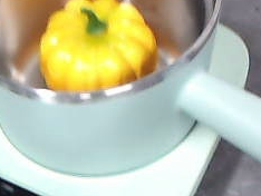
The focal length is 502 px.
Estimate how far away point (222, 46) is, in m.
0.38
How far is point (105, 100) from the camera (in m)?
0.26
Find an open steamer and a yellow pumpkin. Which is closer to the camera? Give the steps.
Open steamer: at (87, 107), depth ≈ 26.8 cm
Yellow pumpkin: at (98, 42), depth ≈ 32.6 cm
Comparison: 26.8 < 32.6
Closer to the camera: open steamer
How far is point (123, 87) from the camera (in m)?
0.26
